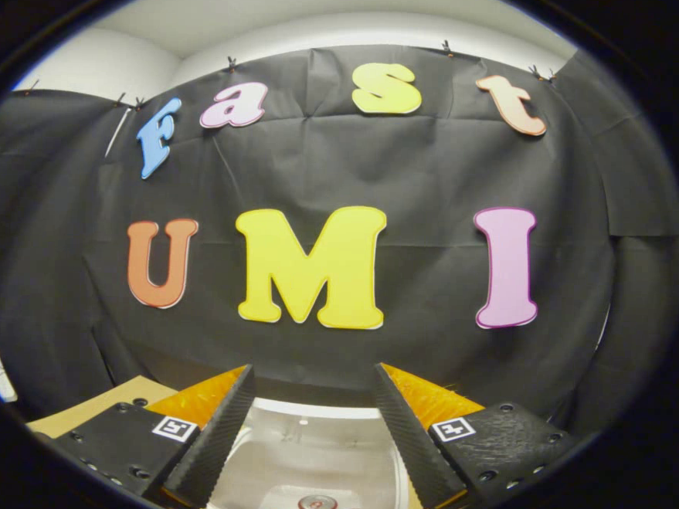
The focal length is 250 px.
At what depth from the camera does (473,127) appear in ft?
1.627

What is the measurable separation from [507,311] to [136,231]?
1.106 metres

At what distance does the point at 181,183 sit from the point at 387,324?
734 millimetres

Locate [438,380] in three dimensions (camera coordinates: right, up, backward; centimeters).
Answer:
(25.1, -34.4, -49.2)

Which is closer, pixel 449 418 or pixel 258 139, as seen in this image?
pixel 449 418

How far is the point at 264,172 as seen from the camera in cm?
57.1

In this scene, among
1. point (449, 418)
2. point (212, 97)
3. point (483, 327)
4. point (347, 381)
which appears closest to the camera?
point (449, 418)

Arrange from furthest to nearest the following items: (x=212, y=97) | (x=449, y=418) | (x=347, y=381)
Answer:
(x=212, y=97) > (x=347, y=381) > (x=449, y=418)

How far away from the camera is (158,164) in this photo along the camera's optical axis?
0.628 m

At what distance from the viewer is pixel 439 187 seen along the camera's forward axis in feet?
1.721

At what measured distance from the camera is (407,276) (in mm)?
521

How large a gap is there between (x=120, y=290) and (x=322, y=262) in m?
0.734

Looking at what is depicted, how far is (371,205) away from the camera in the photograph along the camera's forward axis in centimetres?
54.3

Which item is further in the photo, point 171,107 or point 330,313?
point 171,107

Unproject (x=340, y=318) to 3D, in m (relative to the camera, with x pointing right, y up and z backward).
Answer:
(0.003, -0.165, -0.542)

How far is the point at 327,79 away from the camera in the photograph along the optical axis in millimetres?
577

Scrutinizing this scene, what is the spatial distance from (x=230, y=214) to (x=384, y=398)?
0.594 metres

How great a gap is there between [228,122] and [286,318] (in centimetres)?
68.1

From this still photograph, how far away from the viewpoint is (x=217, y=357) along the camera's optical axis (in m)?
0.556

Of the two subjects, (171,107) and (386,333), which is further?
(171,107)

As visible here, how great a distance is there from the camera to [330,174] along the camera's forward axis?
55.9cm

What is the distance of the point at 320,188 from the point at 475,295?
0.448 m

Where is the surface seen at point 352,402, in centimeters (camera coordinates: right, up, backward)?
(4.3, -43.3, -52.6)
